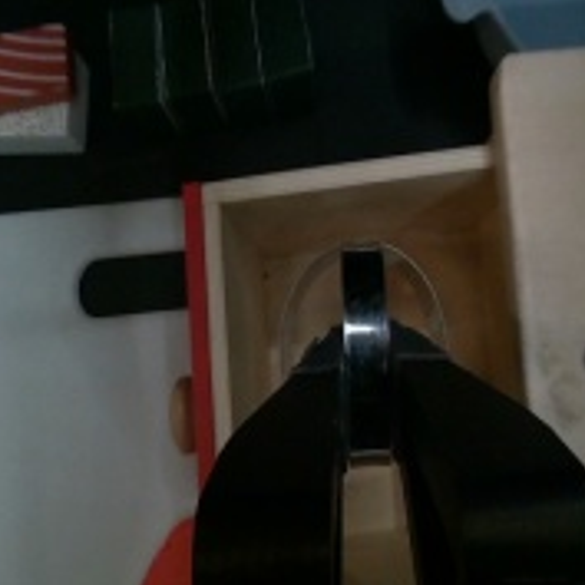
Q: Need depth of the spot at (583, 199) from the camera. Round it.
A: It's about 17 cm away.
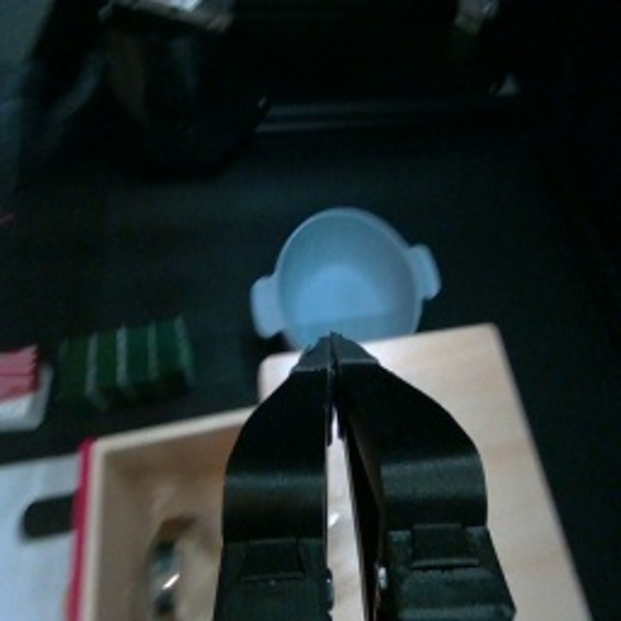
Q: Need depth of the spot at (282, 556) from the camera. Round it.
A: It's about 7 cm away.
